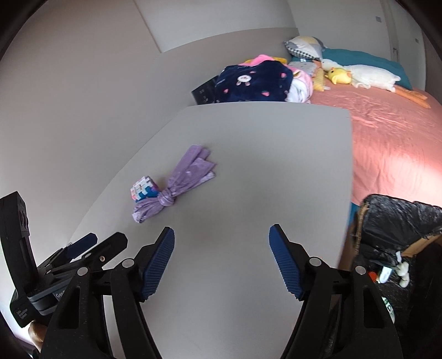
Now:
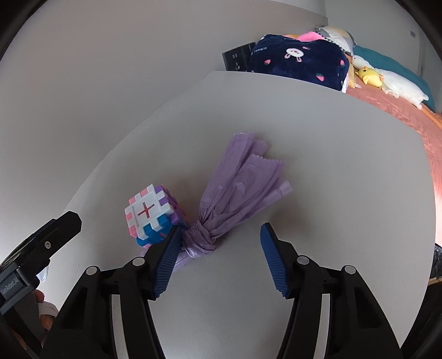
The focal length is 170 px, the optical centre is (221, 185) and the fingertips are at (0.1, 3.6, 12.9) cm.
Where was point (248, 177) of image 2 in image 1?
[194, 169]
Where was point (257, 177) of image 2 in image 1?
[199, 169]
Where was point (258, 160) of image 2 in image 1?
[201, 161]
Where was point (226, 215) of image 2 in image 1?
[180, 186]
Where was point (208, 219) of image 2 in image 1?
[172, 187]
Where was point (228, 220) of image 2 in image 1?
[181, 188]
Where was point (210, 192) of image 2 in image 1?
[173, 175]
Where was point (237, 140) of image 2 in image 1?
[192, 149]
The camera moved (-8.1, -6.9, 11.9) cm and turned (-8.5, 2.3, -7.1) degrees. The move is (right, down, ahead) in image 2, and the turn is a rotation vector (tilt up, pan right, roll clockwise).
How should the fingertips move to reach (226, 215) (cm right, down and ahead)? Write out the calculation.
Same point in image 1: (180, 186)
Lens distortion: small
Corrected for the turn = (180, 186) rotated by (8.5, -2.3, 7.1) degrees = (174, 155)
Disparity in y = 155 - 215 = -60 px
Pixels from centre = 155 - 185 = -30 px
Depth = (focal length * move down - pixels from centre * move ahead) / disparity = (170 * (-6.9) - (-30) * 11.9) / (-60) = (-1173 - (-357)) / (-60) = -816 / (-60) = 13.6 cm
Right of the camera = (x - centre x) * depth / focal length = (226 - 221) * 13.6 / 170 = 0.4 cm
Down from the camera = (y - centre y) * depth / focal length = (215 - 185) * 13.6 / 170 = 2.4 cm
Offset = (right, down, depth) - fingertips = (0.4, 2.4, 13.6) - (0.1, 3.6, 12.9) = (0.3, -1.2, 0.7) cm
Is that point where the fingertips would close? maybe
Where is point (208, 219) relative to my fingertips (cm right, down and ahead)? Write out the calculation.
Same point in image 1: (172, 187)
Lens distortion: small
Corrected for the turn = (172, 187) rotated by (8.5, -2.3, 7.1) degrees = (166, 155)
Disparity in y = 155 - 219 = -64 px
Pixels from centre = 155 - 185 = -30 px
Depth = (focal length * move down - pixels from centre * move ahead) / disparity = (170 * (-6.9) - (-30) * 11.9) / (-64) = (-1173 - (-357)) / (-64) = -816 / (-64) = 12.8 cm
Right of the camera = (x - centre x) * depth / focal length = (208 - 221) * 12.8 / 170 = -1.0 cm
Down from the camera = (y - centre y) * depth / focal length = (219 - 185) * 12.8 / 170 = 2.6 cm
Offset = (right, down, depth) - fingertips = (-1.0, 2.6, 12.8) - (0.1, 3.6, 12.9) = (-1.1, -1.0, -0.1) cm
Is that point where the fingertips would close? maybe
